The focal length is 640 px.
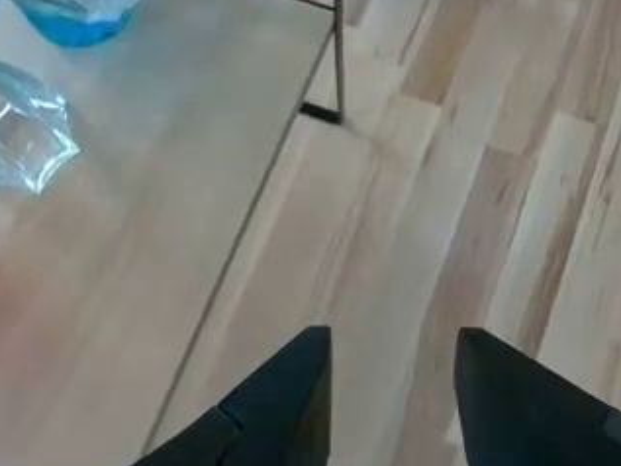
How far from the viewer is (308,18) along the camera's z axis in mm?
383

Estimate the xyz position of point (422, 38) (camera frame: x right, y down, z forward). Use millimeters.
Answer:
(96, -166, 541)

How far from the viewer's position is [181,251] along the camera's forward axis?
349mm

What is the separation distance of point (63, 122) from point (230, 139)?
96mm

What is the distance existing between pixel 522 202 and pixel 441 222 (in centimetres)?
6.6

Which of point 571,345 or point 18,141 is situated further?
point 571,345

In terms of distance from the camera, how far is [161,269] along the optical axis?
34.7 centimetres

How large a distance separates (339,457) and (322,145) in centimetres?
24.2

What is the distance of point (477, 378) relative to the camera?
9.3 cm

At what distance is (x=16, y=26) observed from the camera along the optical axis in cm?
39.5

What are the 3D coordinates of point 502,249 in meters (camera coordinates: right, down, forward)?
(0.149, 0.013, 0.485)

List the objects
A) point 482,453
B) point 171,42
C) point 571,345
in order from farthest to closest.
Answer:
point 571,345 → point 171,42 → point 482,453

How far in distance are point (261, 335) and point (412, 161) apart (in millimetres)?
182

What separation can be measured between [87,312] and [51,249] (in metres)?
0.041

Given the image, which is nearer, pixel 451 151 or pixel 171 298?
pixel 171 298

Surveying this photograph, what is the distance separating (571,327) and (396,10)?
0.991 ft

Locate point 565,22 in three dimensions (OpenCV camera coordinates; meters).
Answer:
(0.219, -0.181, 0.536)

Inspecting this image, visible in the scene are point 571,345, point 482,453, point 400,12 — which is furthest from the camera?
point 400,12

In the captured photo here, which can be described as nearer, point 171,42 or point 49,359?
point 49,359

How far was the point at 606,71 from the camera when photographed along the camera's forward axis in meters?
0.521

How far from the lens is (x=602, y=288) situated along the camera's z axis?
0.471 metres

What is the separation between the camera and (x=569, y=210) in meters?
0.489

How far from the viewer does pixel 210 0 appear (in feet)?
1.284
